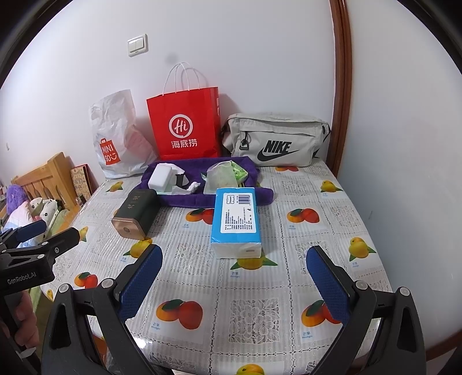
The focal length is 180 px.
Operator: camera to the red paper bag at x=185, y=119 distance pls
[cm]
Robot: 52.8 cm.
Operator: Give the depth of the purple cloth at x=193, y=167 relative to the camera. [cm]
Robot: 60.0 cm.
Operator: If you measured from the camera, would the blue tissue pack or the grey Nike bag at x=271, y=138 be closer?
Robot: The blue tissue pack.
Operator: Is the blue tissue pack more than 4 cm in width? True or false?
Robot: True.
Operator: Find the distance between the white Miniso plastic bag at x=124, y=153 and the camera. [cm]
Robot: 51.5 cm.
